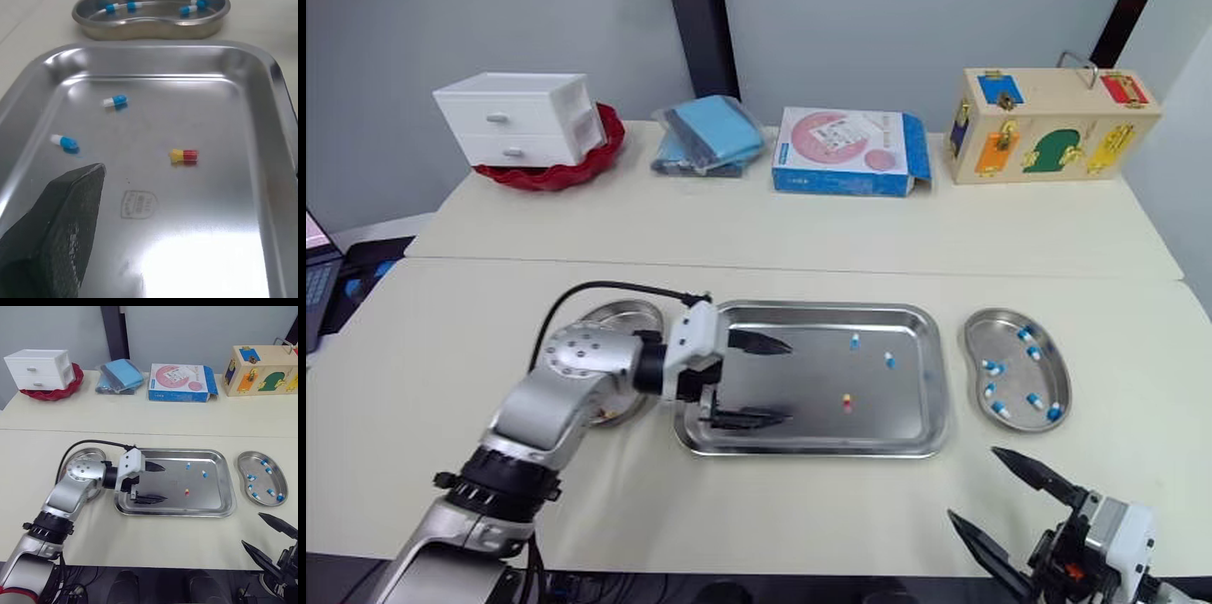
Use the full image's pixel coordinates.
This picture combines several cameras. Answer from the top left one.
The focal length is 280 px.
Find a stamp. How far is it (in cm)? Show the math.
Position in the image: (136, 203)
Endpoints: (121, 204), (156, 204)
Size in pixels = 156 - 121 = 35 px
True size ≈ 2.1 cm
Depth = focal length × true size / size in pixels = 280 × 2.1 / 35 = 16.8 cm
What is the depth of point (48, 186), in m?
0.07
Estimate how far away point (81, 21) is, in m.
0.30
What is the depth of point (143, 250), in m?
0.15
